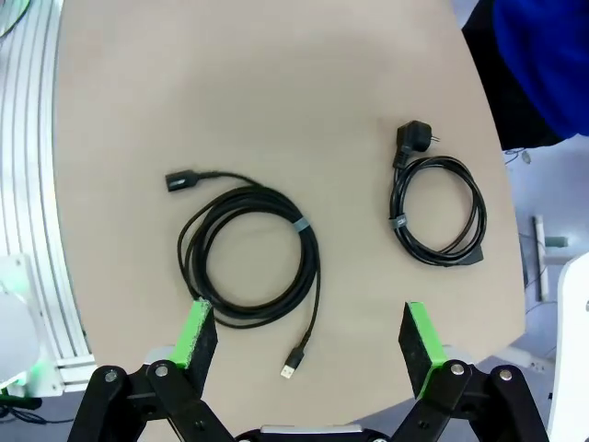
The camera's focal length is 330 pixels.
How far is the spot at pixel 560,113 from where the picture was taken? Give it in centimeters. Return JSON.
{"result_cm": 48.7}

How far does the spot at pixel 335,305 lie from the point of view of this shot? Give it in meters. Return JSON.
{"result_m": 0.371}

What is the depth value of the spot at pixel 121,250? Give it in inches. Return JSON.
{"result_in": 12.7}

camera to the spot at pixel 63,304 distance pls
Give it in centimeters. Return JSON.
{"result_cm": 43.2}

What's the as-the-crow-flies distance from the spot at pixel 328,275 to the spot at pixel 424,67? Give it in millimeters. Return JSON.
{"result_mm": 318}

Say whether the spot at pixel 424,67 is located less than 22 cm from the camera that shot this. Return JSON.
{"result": false}

